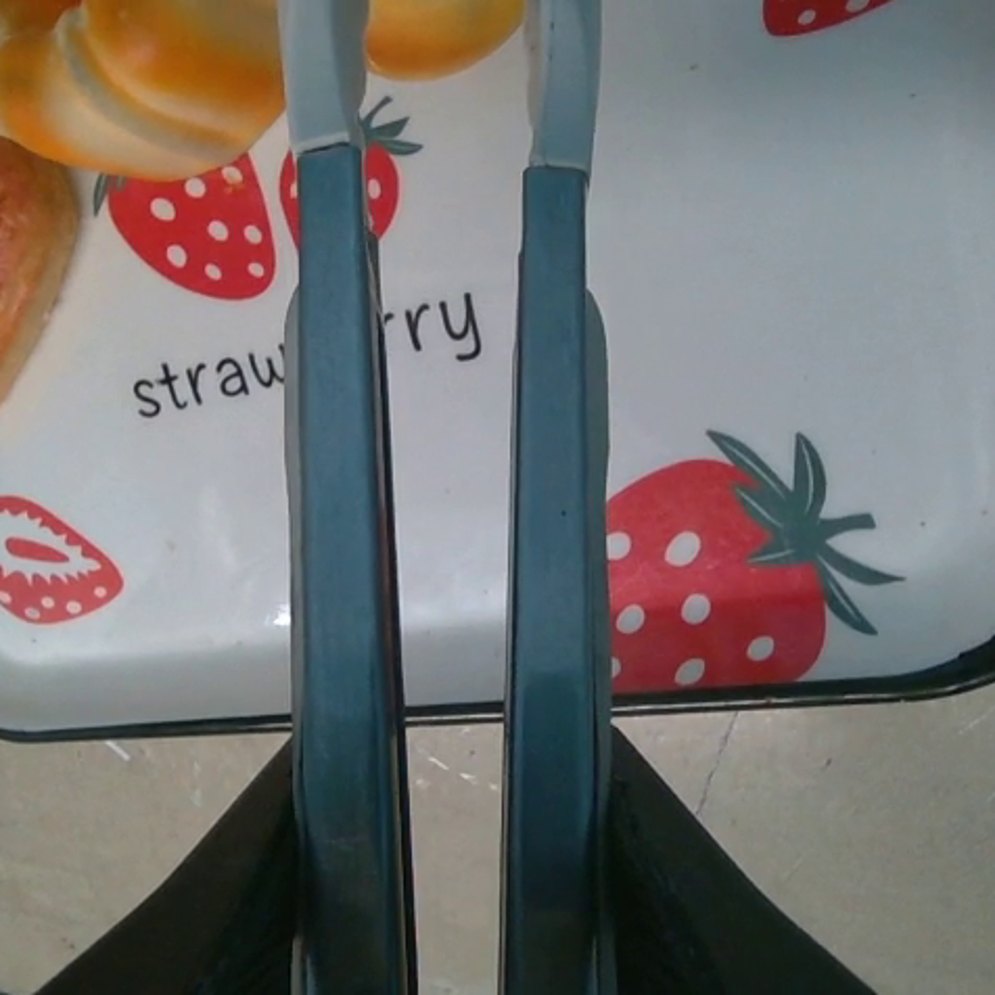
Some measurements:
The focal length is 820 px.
Prompt: What is the lateral distance, with direction, from the gripper tips to the golden roll at (x=128, y=76)? [millimetres] Leave out the unit. Positive means right.
Response: -68

Prompt: Before grasping, in my camera's picture, do I need to go up or down to point straight at the golden roll at (x=128, y=76)?
Response: up

Prompt: remaining gripper advance to the golden roll at (x=128, y=76)? [millimetres] Leave out the unit.
Response: 118

